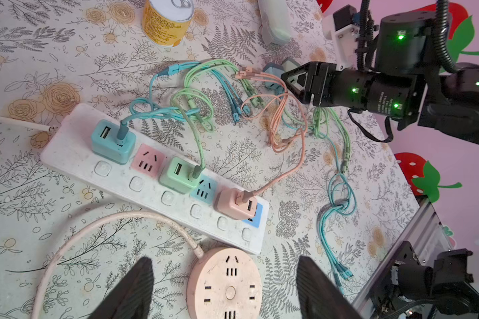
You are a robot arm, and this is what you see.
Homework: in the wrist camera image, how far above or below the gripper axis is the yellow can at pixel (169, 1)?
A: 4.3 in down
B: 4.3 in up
B
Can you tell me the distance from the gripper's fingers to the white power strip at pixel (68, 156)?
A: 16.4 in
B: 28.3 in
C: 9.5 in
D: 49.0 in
C
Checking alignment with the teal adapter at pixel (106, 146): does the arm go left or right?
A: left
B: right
A
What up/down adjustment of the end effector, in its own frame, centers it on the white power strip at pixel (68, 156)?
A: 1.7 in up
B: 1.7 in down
B
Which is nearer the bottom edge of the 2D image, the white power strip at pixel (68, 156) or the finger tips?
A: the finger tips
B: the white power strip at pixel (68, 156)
A
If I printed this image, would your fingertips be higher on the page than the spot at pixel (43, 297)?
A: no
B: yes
B
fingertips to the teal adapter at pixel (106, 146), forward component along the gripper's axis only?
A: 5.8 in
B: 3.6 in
A
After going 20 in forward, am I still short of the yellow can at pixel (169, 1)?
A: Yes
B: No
B
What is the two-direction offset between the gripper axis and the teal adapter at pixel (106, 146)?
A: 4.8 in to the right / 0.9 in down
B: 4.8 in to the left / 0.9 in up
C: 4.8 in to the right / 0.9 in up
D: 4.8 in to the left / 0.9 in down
D
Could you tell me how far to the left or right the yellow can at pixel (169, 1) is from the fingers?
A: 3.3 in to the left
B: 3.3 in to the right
A
